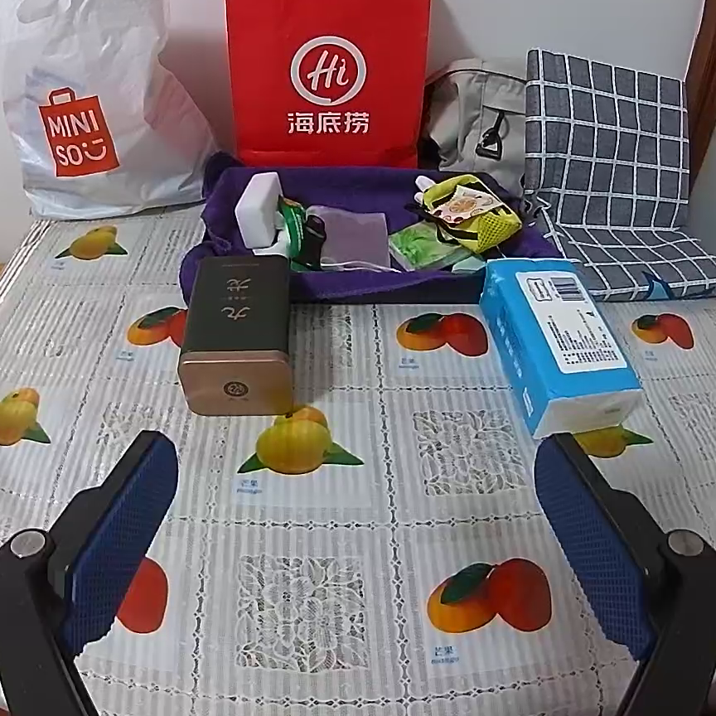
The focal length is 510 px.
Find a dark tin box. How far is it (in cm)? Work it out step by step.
Pixel: (237, 335)
Opposite edges: (183, 337), (288, 334)
Size in the image = sqrt((288 - 183)^2 + (337 - 334)^2) = 105 px
Physical size: about 7.7 cm
Distance = focal length * physical size / size in the image = 510 * 7.7 / 105 = 37.4 cm
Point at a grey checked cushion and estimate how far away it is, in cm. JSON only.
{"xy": [614, 173], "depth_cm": 56.8}
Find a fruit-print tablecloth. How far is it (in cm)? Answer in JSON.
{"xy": [332, 521], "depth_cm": 31.7}
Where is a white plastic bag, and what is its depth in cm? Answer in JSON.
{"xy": [92, 90], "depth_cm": 43.3}
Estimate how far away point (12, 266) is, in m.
0.492
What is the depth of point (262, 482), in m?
0.334
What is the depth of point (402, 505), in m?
0.327
